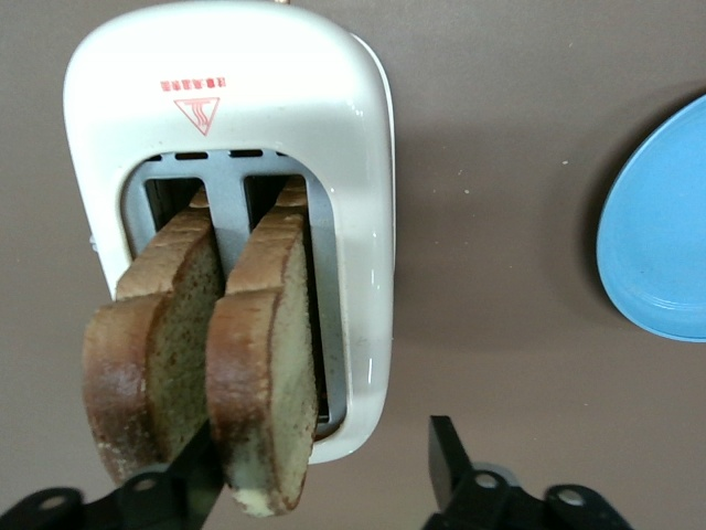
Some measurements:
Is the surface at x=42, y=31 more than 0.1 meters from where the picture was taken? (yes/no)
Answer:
Yes.
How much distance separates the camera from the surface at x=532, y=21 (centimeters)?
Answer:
Approx. 27.7 centimeters.
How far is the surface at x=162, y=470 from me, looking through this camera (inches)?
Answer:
Approx. 4.6 inches.
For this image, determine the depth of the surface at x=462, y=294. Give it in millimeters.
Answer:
Approx. 363 millimeters.
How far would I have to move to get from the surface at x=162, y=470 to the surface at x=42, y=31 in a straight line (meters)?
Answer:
Approx. 0.331 meters.
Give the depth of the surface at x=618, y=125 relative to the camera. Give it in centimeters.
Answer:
Approx. 29.9 centimeters.
